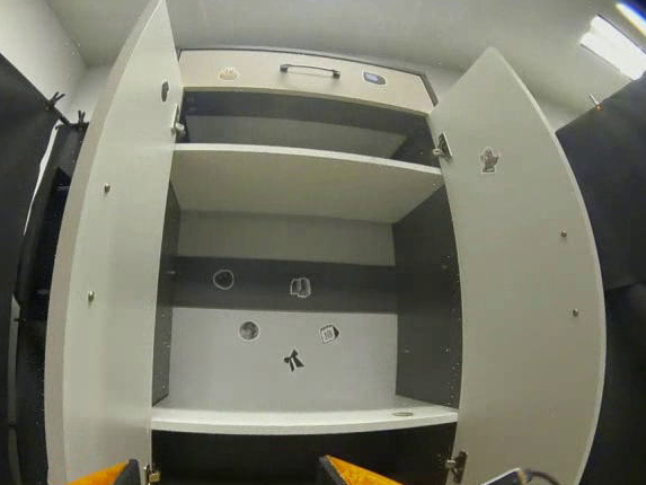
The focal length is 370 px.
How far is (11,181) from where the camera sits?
30.90 inches

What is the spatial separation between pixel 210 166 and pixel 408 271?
453 millimetres

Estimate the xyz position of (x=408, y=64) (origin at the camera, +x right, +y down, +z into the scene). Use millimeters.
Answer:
(696, -1459, 2269)

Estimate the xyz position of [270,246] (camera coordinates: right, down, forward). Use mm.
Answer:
(-111, 9, 757)

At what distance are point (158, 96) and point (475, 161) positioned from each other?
460 mm

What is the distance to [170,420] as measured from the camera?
365mm

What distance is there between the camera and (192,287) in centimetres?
69.5

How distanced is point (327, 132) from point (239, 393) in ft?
2.121

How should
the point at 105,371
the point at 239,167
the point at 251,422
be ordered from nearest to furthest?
the point at 105,371 < the point at 251,422 < the point at 239,167

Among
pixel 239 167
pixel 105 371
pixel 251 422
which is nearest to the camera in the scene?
pixel 105 371

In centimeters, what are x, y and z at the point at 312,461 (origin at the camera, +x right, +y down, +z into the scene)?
(0.5, 48.2, 58.9)

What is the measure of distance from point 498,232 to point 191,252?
0.579 metres

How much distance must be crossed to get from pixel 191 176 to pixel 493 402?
622mm

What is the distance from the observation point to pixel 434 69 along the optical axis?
228.5 centimetres

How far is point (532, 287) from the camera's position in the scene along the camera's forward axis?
0.382 m

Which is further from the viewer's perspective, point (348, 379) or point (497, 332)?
point (348, 379)

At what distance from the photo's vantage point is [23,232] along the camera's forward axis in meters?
0.841

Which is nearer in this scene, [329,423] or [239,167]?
[329,423]

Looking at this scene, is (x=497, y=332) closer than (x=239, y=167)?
Yes

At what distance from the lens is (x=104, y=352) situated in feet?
0.741

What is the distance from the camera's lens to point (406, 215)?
0.782 meters

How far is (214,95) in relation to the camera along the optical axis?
0.612 metres

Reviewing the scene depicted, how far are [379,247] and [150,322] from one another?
557mm
